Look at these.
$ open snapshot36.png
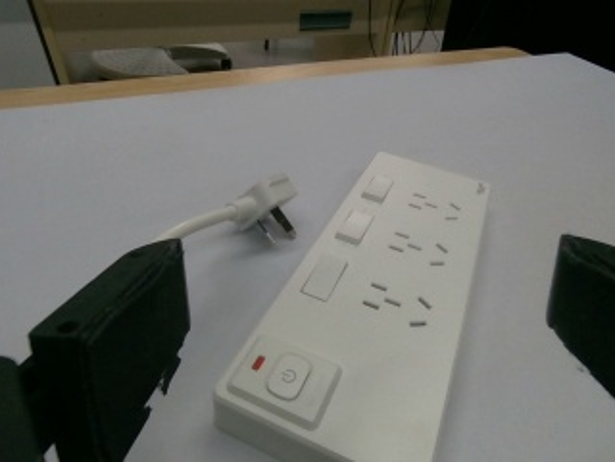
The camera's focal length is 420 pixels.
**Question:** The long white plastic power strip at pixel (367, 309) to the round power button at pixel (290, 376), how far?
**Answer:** distance from the long white plastic power strip at pixel (367, 309) to the round power button at pixel (290, 376) is roughly 0.052 m

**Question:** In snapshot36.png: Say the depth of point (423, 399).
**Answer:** Point (423, 399) is at a depth of 0.163 m.

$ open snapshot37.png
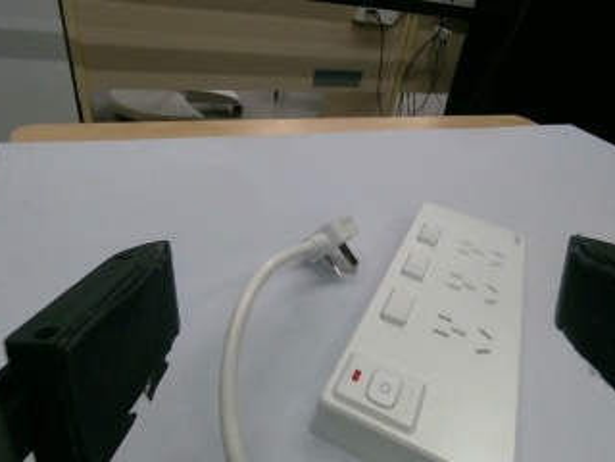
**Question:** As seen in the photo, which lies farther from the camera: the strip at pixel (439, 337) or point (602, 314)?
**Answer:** Between point (602, 314) and the strip at pixel (439, 337), the one that lies farther from the camera is the strip at pixel (439, 337).

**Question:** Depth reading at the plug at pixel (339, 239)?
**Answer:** In this image, the depth of the plug at pixel (339, 239) is roughly 0.270 m.

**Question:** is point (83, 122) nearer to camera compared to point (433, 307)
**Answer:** nope

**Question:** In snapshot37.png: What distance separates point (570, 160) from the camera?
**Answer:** The photo places point (570, 160) at a depth of 0.553 m.

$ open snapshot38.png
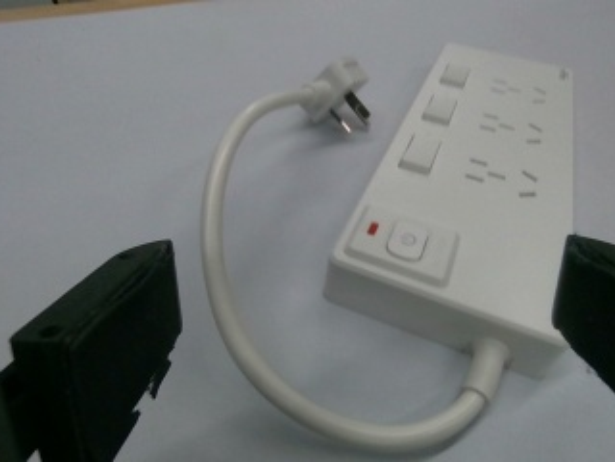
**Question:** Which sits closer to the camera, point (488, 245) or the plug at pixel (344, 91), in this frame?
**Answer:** Of point (488, 245) and the plug at pixel (344, 91), nearest the camera position is point (488, 245).

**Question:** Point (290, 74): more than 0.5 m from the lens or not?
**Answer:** nope

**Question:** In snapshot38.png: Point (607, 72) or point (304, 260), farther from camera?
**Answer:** Checking point (607, 72) against point (304, 260), the farther from the camera turns out to be point (607, 72).

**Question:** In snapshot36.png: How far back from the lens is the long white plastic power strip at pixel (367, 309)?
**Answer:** The camera is separated from the long white plastic power strip at pixel (367, 309) by 0.196 m.

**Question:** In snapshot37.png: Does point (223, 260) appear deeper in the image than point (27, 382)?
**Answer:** yep

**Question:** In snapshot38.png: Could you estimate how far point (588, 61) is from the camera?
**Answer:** Point (588, 61) has a depth from the camera of 0.329 m.

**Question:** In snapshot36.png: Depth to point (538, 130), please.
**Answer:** Point (538, 130) is at a depth of 0.417 m.

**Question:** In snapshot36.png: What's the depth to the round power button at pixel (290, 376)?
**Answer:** The camera sees the round power button at pixel (290, 376) at a depth of 0.163 m.

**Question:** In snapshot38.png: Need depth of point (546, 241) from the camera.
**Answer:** The camera is separated from point (546, 241) by 0.158 m.

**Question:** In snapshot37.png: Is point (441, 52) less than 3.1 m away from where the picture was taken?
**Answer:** yep

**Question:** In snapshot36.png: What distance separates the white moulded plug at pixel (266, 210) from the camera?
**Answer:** The estimated depth of the white moulded plug at pixel (266, 210) from the camera is 0.241 m.

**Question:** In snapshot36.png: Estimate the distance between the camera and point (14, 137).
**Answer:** Seen from the camera, point (14, 137) lies at a depth of 0.331 m.

